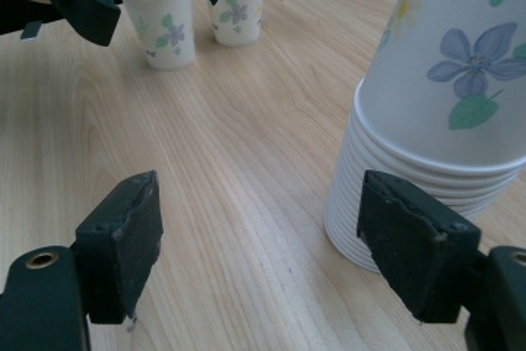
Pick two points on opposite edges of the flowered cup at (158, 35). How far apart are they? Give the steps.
Actual size ≈ 5.4 cm
Endpoints: (139, 35), (193, 35)
Size in pixels = 193 - 139 = 54 px
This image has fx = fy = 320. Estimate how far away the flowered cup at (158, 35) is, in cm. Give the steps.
Depth = focal length * actual size / size in pixels = 320 * 5.4 / 54 = 32.0 cm
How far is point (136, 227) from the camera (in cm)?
7.9
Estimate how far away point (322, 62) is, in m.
0.33
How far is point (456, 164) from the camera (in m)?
0.12
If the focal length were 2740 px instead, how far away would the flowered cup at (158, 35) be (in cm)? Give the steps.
Depth = focal length * actual size / size in pixels = 2740 * 5.4 / 54 = 274.0 cm
